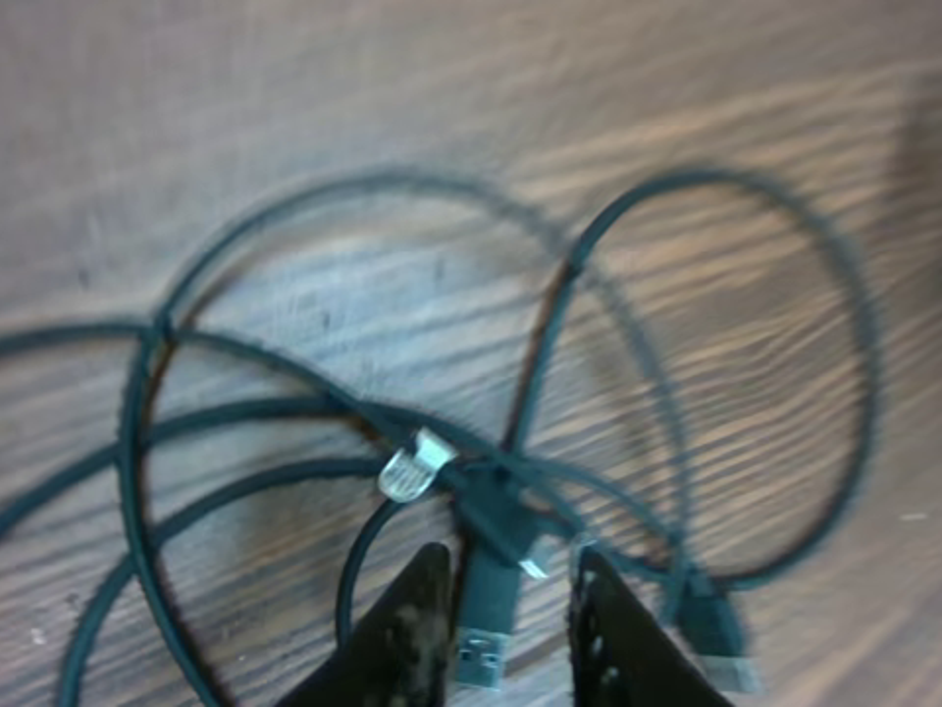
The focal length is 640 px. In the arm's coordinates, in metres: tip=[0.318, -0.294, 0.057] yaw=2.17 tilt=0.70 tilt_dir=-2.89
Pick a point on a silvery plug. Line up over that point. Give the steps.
Silvery plug: at (413, 472)
Going straight down, the gripper lands at: (443, 542)
Error right in the picture ~ -0.010 m
Error up in the picture ~ 0.017 m
Picture right, in the arm's axes = (cos(yaw), sin(yaw)) = (cos(2.17), sin(2.17)) = (-0.564, 0.826)
Picture up, in the arm's axes = (-sin(yaw), cos(yaw)) = (-0.826, -0.564)
Move = error right * picture right + error up * picture up = -0.010 * (-0.564, 0.826) + 0.017 * (-0.826, -0.564) = (-0.008, -0.018) m
New position = tip + move = (0.318, -0.294) + (-0.008, -0.018) = (0.310, -0.312) m
Length of the move = sqrt((-0.008)**2 + (-0.018)**2) = 0.01970 m
Lined up already (within 0.02 m)? 0.01970 < 0.02, so yes
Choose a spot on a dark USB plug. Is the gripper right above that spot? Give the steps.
Dark USB plug: at (477, 633)
Going straight down, the gripper lands at: (443, 542)
Error right in the picture ~ 0.006 m
Error up in the picture ~ -0.019 m
Picture right, in the arm's axes = (cos(yaw), sin(yaw)) = (cos(2.17), sin(2.17)) = (-0.564, 0.826)
Picture up, in the arm's axes = (-sin(yaw), cos(yaw)) = (-0.826, -0.564)
Move = error right * picture right + error up * picture up = 0.006 * (-0.564, 0.826) + (-0.019) * (-0.826, -0.564) = (0.012, 0.016) m
New position = tip + move = (0.318, -0.294) + (0.012, 0.016) = (0.330, -0.278) m
Length of the move = sqrt(0.012**2 + 0.016**2) = 0.02000 m
Lined up (within 0.02 m)? 0.02000 >= 0.02, so no
